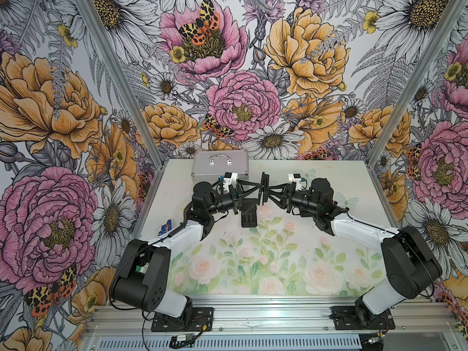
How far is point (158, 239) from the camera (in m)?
0.520
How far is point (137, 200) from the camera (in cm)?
105.7
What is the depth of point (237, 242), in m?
0.941
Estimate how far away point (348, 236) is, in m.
0.611
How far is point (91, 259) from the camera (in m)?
0.757
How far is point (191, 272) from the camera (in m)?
0.858
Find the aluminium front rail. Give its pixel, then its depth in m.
(141, 320), 0.724 m
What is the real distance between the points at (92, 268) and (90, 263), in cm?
2.2
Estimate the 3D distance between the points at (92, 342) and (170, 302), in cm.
39.9
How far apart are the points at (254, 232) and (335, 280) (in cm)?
36.7
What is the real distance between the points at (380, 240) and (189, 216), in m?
0.516
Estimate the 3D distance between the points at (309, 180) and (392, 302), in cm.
68.8
